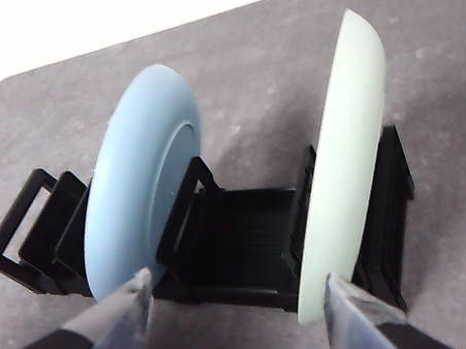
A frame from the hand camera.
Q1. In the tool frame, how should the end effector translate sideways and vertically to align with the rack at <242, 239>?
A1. 4 millimetres to the right, then 122 millimetres down.

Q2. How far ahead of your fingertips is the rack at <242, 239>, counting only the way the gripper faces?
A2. 276 millimetres.

